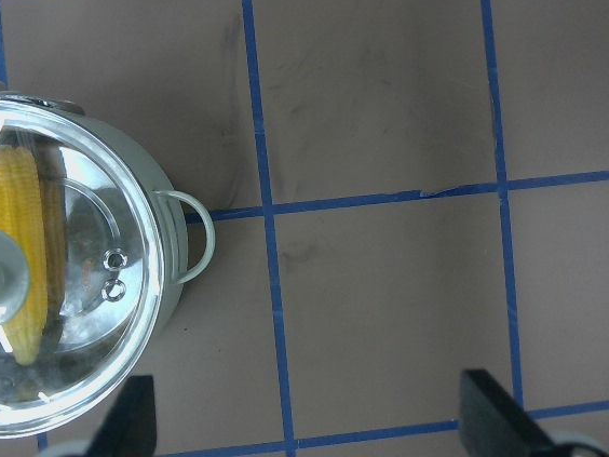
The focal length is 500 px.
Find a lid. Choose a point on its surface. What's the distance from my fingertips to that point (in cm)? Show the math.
Where the fingertips would meet: at (303, 382), depth ≈ 16.0 cm
Lid: at (102, 371), depth ≈ 37.7 cm
Ahead = object depth − fingertip depth = 37.7 − 16.0 = 21.7 cm
Right of the fingertips ≈ -13.8 cm
Down from the fingertips ≈ 7.4 cm
Total distance = √(ahead² + right² + down²) = √(21.7² + (-13.8)² + 7.4²) = 26.8 cm
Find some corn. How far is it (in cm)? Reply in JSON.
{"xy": [10, 218], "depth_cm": 39.8}
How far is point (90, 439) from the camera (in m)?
0.505
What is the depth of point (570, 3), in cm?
50.9
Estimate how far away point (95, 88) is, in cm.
49.3
